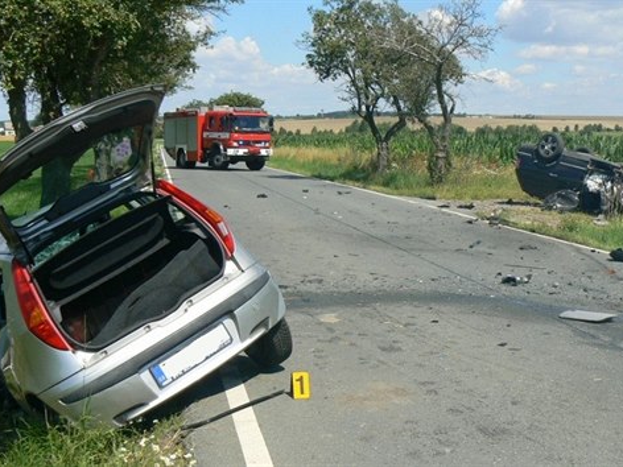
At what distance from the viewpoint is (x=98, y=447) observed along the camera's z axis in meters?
5.34

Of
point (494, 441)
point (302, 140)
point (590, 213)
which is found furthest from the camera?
point (302, 140)

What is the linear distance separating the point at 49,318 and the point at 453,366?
316 centimetres

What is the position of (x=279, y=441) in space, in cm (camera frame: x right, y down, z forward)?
(-19, 123, 548)

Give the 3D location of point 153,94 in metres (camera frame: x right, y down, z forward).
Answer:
(-1.04, -0.92, 6.11)

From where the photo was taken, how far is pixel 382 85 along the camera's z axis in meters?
33.4

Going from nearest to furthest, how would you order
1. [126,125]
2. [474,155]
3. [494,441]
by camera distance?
[494,441] < [126,125] < [474,155]

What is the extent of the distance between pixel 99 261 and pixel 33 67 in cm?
950

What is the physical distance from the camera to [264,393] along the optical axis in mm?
6522

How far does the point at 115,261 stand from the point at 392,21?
28301 millimetres

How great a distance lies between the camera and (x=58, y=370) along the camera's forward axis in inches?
214

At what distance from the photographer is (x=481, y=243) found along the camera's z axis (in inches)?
577

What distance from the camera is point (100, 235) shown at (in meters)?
6.63

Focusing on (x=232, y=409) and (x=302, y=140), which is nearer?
(x=232, y=409)

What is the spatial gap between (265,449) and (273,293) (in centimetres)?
134

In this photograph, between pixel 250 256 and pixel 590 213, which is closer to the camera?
pixel 250 256

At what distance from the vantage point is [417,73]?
31.3m

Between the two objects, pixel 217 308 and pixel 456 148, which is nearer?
pixel 217 308

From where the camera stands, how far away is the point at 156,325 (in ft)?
18.8

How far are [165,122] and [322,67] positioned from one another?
17.0 meters

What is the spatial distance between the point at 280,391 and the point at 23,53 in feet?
30.5

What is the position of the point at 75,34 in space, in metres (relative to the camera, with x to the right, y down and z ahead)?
(-3.80, -3.20, 14.96)

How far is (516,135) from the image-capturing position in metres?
42.5
